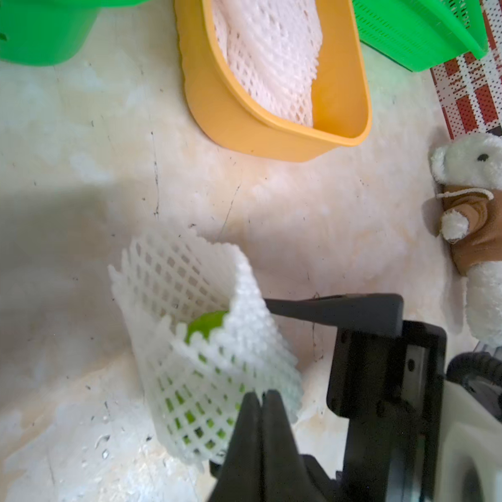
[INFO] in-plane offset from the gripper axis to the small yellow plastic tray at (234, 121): 17 mm to the left and 74 mm up
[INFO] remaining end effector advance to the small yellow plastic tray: 143 mm
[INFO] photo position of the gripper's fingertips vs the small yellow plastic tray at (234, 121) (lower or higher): lower
